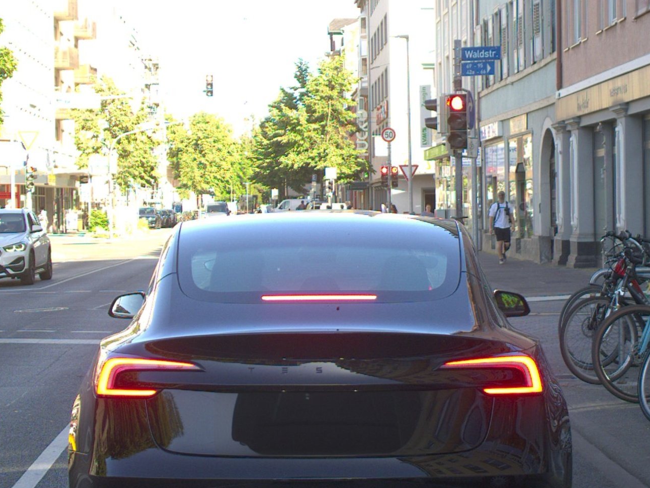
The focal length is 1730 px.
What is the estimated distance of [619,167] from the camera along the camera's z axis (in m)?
35.0

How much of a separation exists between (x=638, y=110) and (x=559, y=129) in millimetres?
10099

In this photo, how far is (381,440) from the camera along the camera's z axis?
5.78m

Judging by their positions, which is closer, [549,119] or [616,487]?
[616,487]

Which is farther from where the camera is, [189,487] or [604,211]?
[604,211]

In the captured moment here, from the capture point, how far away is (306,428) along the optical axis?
5.72 m

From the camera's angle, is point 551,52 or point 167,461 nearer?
point 167,461

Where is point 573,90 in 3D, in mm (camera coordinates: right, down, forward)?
(5660, -3460, 39400)

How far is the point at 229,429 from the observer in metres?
5.92

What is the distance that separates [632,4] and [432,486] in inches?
1161

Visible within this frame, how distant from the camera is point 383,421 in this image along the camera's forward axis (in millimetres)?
5746

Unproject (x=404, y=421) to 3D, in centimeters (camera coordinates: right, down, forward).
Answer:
(26, 57, 563)

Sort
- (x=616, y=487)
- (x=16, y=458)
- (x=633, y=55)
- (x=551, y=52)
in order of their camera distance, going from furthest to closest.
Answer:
1. (x=551, y=52)
2. (x=633, y=55)
3. (x=16, y=458)
4. (x=616, y=487)

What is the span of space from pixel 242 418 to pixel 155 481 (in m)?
0.35

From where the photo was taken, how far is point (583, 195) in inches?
1538

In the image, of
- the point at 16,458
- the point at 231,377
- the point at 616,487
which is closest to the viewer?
the point at 231,377

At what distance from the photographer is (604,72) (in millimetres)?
36090

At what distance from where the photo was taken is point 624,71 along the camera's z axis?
109ft

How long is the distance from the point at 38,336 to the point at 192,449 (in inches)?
553

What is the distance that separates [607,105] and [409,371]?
99.1 feet

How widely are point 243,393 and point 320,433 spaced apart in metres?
0.29

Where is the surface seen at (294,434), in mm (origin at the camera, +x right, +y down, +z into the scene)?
(-99, 623, 5725)

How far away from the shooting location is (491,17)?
56.2 m
